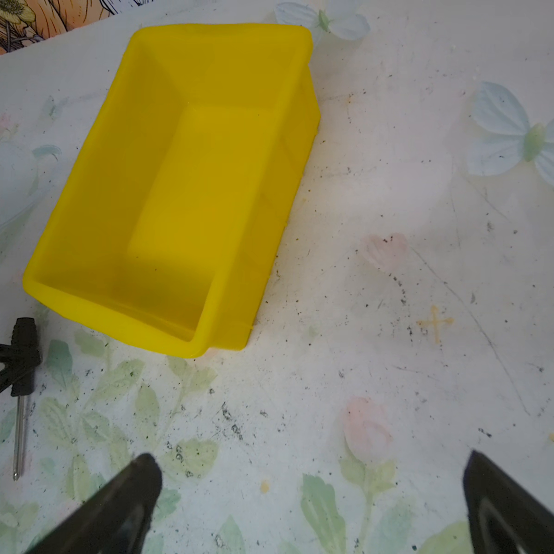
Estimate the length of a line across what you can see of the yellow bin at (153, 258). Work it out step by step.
True span ≈ 24.6 cm
Edges: (124, 342), (229, 24)
Apparent span = √((229 − 124)² + (342 − 24)²) = 335 px
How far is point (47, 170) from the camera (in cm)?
39.0
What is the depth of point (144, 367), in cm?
28.7
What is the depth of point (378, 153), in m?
0.276
